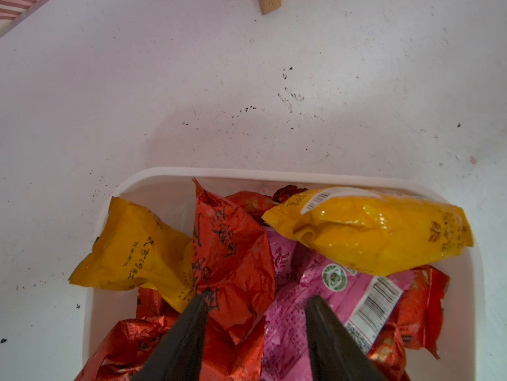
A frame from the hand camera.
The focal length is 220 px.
If the crumpled red foil sachet at (232,256) were pushed sideways until it fit snugly against the glossy yellow-orange sachet at (367,234), which way would it travel in the photo, left or right?
right
If the long pink sachet at (336,286) stays put and the crumpled red foil sachet at (232,256) is nudged sideways toward it, is the crumpled red foil sachet at (232,256) nudged right or left?
right
